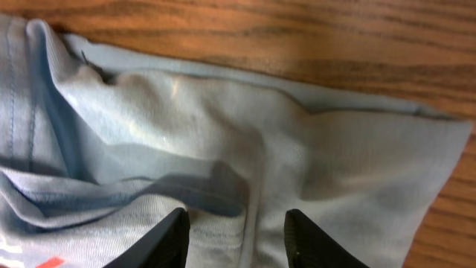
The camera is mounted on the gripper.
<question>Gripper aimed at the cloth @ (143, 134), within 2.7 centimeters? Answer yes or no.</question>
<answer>No.</answer>
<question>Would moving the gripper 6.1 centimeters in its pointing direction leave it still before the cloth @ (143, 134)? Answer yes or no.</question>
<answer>No.</answer>
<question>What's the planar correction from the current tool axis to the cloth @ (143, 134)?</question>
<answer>4.6 centimeters to the left, 2.1 centimeters up.</answer>
